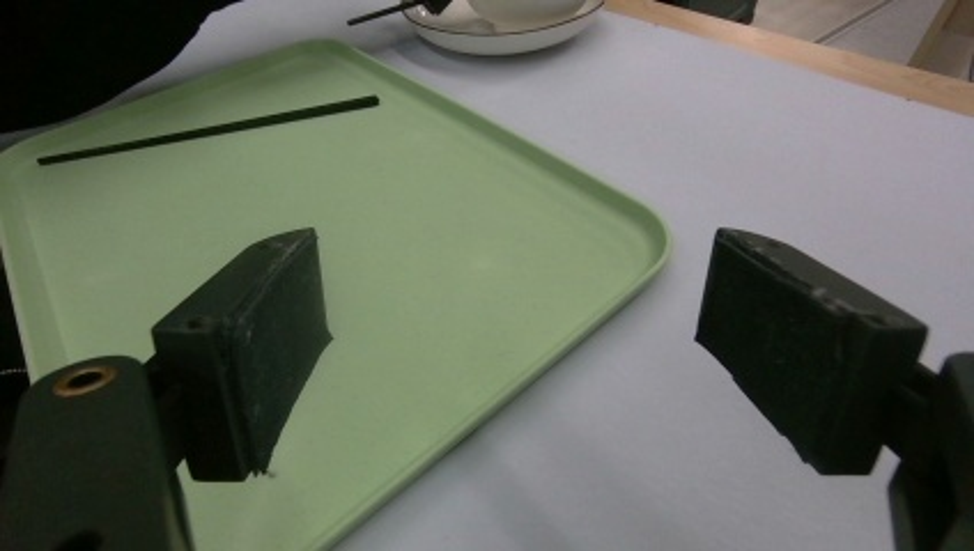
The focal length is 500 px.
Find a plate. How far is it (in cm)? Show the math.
Location: (460, 40)
Opposite edges: (416, 27), (584, 27)
Apparent size = 584 - 416 = 168 px
Physical size ≈ 13.5 cm
Distance = focal length × physical size / apparent size = 500 × 13.5 / 168 = 40.2 cm
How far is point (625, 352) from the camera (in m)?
0.210
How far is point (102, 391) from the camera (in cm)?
6.3
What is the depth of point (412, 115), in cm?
35.3
